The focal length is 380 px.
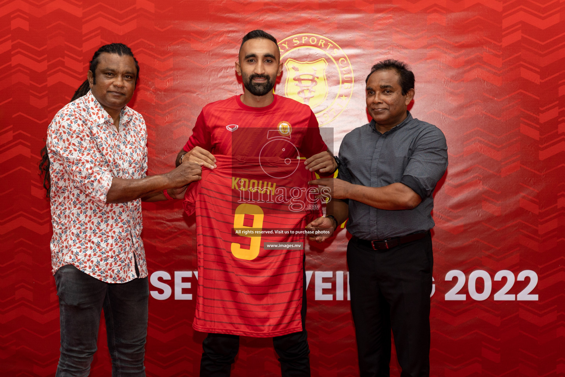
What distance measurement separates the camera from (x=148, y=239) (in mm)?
2756

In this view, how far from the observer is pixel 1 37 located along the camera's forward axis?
2693mm

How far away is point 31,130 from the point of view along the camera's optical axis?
8.94 feet

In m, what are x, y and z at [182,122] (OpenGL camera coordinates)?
(-0.72, 0.48, -2.75)

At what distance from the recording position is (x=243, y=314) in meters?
1.85

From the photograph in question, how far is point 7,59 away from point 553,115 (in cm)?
388

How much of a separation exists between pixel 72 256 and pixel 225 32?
183cm

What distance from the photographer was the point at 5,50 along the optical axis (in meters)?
2.70

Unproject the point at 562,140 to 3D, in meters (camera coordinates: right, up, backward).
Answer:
(1.97, 0.33, -2.68)

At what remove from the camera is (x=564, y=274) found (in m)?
2.71

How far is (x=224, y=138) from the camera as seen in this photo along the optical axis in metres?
1.95

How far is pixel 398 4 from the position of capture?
2.69m

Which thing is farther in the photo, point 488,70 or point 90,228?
point 488,70

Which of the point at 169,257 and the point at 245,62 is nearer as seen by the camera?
the point at 245,62

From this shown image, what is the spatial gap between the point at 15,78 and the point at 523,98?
3.61 m

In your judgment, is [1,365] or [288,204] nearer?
[288,204]

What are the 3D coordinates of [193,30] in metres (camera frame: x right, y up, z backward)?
(-0.63, 1.13, -2.71)

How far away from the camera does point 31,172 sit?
274cm

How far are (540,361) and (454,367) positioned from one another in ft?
2.03

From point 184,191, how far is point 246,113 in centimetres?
53

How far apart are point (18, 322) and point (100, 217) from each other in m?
1.75
